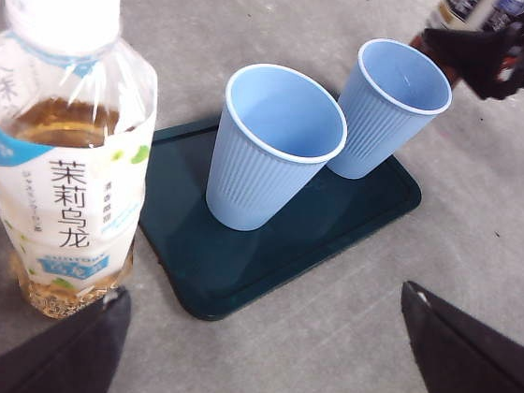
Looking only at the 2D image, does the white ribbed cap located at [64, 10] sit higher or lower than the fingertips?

higher

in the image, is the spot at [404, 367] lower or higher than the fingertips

lower

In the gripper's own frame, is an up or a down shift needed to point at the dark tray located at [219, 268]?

down

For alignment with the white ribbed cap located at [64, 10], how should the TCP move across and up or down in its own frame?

left: 5.6 cm; up: 7.7 cm

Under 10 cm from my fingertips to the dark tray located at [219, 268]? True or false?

false

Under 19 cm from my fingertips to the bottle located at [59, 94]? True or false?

true

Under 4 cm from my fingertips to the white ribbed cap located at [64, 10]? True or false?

false

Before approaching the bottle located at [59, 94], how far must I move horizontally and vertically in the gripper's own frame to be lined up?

left: 6.5 cm; up: 5.4 cm

